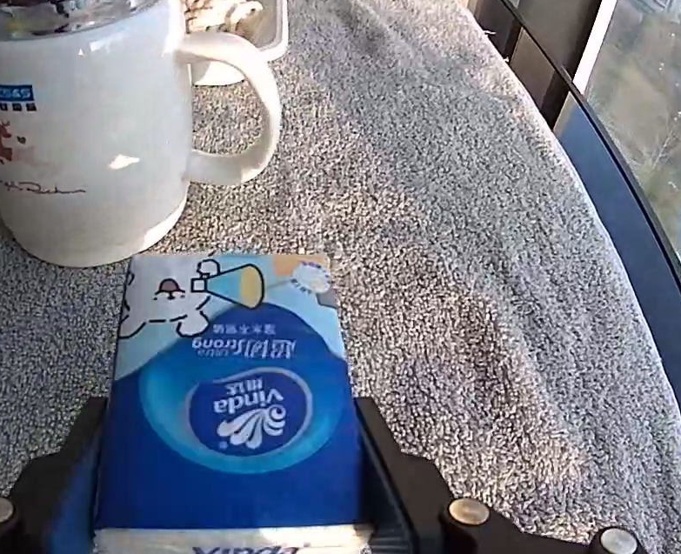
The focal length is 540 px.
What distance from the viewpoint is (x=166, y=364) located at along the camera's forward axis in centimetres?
10.0

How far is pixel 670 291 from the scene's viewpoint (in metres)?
0.255

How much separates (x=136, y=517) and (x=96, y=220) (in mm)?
126

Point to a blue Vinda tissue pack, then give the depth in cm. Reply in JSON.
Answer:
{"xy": [236, 401], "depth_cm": 9.8}

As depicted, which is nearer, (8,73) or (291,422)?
(291,422)

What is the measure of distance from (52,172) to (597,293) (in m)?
0.234

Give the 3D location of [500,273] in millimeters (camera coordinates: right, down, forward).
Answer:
(72, -1, 230)

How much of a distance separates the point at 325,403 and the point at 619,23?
30.18 inches

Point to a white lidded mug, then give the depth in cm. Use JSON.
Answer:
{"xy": [88, 105], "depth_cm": 14.3}

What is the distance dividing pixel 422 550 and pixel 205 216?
0.176 m

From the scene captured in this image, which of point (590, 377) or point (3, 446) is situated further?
point (590, 377)

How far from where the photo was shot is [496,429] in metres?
0.179

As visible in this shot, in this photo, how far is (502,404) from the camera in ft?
0.610

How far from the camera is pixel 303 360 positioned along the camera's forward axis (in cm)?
10.8

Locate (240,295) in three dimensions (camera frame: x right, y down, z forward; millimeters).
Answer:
(-22, 4, 116)

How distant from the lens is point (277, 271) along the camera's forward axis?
0.407ft

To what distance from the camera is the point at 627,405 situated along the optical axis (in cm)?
19.6

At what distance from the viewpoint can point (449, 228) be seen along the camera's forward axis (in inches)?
9.56

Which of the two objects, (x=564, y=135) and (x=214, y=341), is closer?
(x=214, y=341)
